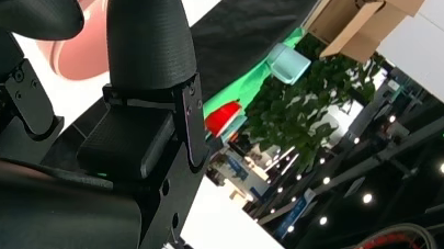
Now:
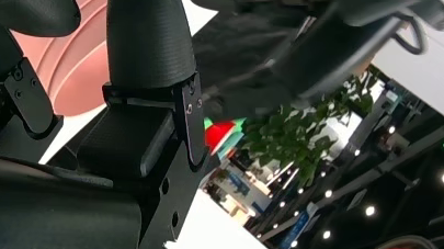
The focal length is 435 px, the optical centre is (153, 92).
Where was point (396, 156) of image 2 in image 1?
[395, 145]
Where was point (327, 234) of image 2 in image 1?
[323, 220]
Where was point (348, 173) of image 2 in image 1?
[346, 161]
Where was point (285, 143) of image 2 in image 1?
[286, 129]
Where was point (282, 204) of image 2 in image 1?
[280, 190]
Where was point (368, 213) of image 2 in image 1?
[366, 200]
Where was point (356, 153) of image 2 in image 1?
[356, 140]
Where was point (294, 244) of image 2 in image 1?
[291, 229]
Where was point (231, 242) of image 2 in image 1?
[232, 227]
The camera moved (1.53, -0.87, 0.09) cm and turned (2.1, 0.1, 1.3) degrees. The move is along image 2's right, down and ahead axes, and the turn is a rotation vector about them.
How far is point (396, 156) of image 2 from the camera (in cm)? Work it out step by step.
Match in image 1: (395, 145)
Lens distortion: small
Without the rotation = (395, 145) rotated by (-2.1, -0.1, -1.3) degrees = (397, 156)
Shift in x = 397 - 396 = 1 px, too small to triangulate
Depth ≈ 468.9 cm
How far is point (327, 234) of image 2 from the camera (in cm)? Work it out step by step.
Match in image 1: (323, 220)
Lens distortion: small
Without the rotation = (323, 220) rotated by (-2.1, -0.1, -1.3) degrees = (327, 233)
Shift in y = 233 - 234 = -1 px, too small to triangulate
Depth ≈ 497.6 cm
